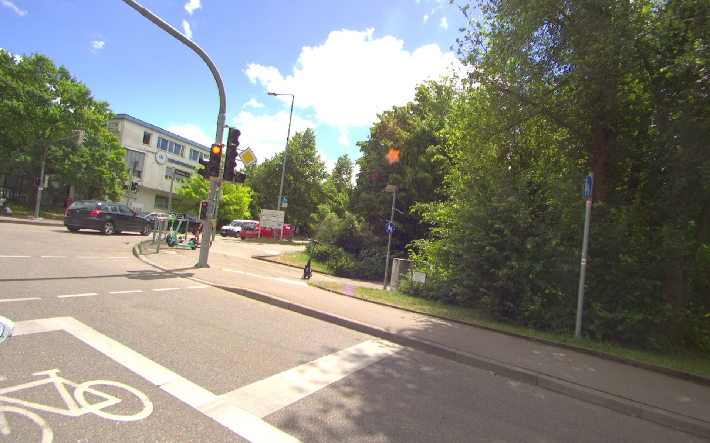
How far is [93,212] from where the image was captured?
591 inches

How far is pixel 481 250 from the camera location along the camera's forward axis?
8496 millimetres

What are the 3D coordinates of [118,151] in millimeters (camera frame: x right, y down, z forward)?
(-21423, -6947, 32835)

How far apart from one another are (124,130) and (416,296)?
3850 centimetres

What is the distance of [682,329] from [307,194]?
71.3 feet

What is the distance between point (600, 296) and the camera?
8.75 m

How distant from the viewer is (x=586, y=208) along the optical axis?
794cm

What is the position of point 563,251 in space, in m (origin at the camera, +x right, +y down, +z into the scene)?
(3.97, 0.36, 7.02)

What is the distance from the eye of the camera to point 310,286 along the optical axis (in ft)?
31.4

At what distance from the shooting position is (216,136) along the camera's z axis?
9.56m

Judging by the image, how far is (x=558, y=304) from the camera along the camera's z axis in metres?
7.96

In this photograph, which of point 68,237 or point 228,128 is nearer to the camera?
point 228,128

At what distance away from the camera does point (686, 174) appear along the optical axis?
662 centimetres

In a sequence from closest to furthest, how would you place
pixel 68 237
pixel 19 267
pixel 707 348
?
1. pixel 19 267
2. pixel 707 348
3. pixel 68 237

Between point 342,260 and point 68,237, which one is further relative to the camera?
point 342,260

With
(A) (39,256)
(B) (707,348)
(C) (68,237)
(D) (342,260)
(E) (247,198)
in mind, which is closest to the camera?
(B) (707,348)

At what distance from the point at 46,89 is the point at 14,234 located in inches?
974

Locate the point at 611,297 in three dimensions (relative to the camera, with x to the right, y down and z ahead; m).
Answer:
(5.02, 1.26, 7.19)

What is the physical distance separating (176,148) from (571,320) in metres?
48.1

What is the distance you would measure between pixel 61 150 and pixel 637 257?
34633 mm

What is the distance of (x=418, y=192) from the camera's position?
76.3ft

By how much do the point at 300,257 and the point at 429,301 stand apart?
913 cm

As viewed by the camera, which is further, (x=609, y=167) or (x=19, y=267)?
(x=609, y=167)
